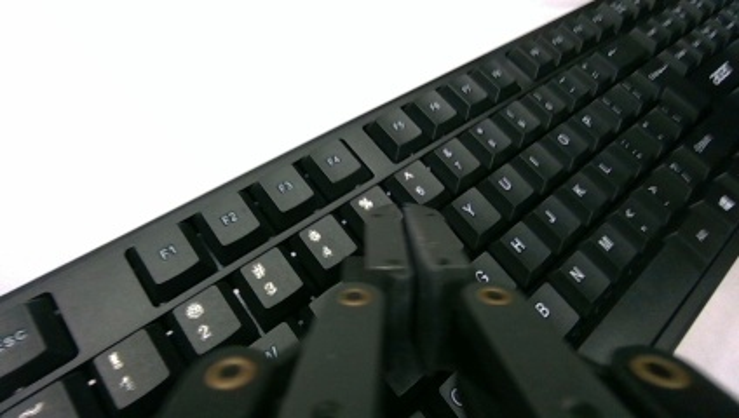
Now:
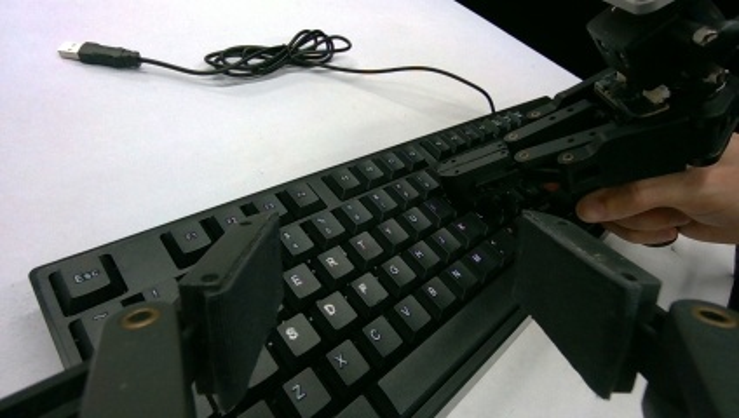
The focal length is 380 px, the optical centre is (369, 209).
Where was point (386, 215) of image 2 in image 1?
[462, 181]
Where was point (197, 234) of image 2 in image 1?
[177, 247]
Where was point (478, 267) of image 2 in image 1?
[609, 257]
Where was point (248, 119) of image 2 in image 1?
[255, 38]
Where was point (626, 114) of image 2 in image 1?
out of view
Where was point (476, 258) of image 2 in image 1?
[606, 243]
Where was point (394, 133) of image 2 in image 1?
[462, 37]
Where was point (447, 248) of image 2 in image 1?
[559, 229]
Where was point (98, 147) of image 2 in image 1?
[50, 104]
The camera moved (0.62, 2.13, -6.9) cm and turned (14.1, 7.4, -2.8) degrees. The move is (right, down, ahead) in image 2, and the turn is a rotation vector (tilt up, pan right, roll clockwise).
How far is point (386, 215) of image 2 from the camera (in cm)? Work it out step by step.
In image 1: (462, 181)
Lens distortion: small
With the camera's turn undone = (462, 181) rotated by (-14.1, -7.4, 2.8) degrees = (411, 278)
Shift in y = 278 - 215 = 63 px
Pixels from centre = 278 - 209 = 69 px
Depth = (focal length · move down - pixels from centre · move ahead) / shift = (380 · 2.13 - 69 · (-6.9)) / 63 = (809.4 - (-476.1)) / 63 = 1285.5 / 63 = 20.4 cm
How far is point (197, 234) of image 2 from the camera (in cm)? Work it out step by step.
In image 1: (177, 247)
Lens distortion: small
With the camera's turn undone = (177, 247) rotated by (-14.1, -7.4, 2.8) degrees = (93, 341)
Shift in y = 341 - 234 = 107 px
Pixels from centre = 341 - 209 = 132 px
Depth = (focal length · move down - pixels from centre · move ahead) / shift = (380 · 2.13 - 132 · (-6.9)) / 107 = (809.4 - (-910.8)) / 107 = 1720.2 / 107 = 16.1 cm
